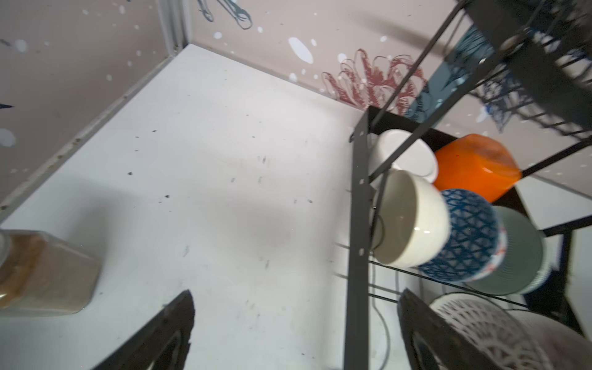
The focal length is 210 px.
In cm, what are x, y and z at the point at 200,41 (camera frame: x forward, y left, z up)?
(48.0, 21.8, 30.0)

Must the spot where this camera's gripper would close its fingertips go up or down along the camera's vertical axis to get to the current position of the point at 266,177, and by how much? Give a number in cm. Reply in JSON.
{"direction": "up", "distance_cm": 5.5}

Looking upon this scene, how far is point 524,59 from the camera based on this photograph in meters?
0.128

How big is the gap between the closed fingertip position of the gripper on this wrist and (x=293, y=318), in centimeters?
17.9

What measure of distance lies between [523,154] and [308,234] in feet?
2.007

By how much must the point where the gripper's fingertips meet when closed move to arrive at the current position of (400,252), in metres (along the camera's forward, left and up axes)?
(0.128, -0.114, -0.021)

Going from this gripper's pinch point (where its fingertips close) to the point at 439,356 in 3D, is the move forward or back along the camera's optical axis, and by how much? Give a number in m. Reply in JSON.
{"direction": "back", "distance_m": 0.026}

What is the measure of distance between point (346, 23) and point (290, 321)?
479mm

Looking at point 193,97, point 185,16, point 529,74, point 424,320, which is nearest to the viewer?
point 424,320

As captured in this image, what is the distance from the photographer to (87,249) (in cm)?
22.8

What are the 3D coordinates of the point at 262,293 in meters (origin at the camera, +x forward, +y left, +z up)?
(0.248, 0.039, -0.125)

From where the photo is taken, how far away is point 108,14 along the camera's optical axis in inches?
12.90

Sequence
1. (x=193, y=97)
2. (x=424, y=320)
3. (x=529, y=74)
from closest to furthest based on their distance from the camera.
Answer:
(x=424, y=320) < (x=529, y=74) < (x=193, y=97)

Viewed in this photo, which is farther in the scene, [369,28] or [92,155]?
[369,28]

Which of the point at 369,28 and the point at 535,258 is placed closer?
the point at 535,258

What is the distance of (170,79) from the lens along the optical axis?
38.3 centimetres

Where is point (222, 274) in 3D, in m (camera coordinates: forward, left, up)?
(0.247, 0.086, -0.105)

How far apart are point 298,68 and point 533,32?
41.3 cm

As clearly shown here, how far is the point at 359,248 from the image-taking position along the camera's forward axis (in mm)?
250

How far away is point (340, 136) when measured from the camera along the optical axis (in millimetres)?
417

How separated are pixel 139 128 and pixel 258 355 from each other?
1.087 feet

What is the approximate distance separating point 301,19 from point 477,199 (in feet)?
1.370

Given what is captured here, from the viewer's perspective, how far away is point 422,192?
224mm

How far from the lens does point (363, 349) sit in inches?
7.57

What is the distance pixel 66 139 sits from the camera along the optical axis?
1.059 feet

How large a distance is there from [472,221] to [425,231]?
0.400ft

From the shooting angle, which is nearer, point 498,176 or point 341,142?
point 498,176
